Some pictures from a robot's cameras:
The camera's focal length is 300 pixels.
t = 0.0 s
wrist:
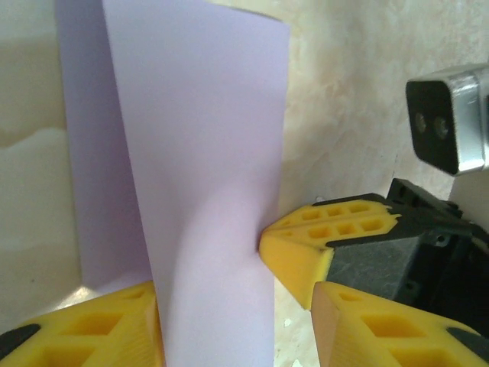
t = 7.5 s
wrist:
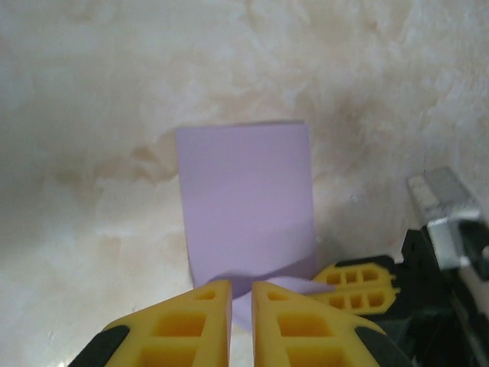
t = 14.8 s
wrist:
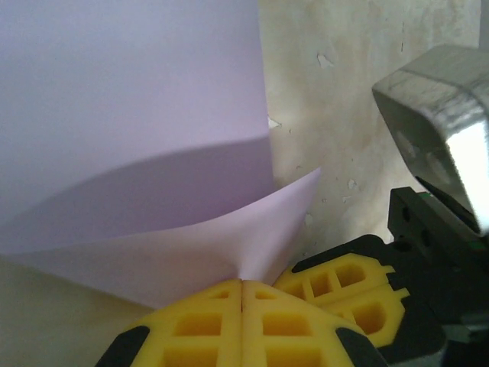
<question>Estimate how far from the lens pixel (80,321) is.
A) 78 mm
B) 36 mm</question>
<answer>A)</answer>
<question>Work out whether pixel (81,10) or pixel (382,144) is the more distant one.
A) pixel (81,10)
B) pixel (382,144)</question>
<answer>B)</answer>
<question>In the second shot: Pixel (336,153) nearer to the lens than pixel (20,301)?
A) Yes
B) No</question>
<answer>B)</answer>
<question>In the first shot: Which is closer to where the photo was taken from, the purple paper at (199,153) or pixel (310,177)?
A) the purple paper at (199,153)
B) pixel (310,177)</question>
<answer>A)</answer>
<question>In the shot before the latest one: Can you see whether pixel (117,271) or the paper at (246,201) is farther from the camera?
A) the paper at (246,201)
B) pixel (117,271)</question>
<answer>A)</answer>
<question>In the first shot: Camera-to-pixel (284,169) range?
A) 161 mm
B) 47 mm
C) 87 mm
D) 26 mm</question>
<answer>A)</answer>
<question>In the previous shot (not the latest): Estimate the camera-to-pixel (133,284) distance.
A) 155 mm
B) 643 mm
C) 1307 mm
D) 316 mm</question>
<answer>A)</answer>
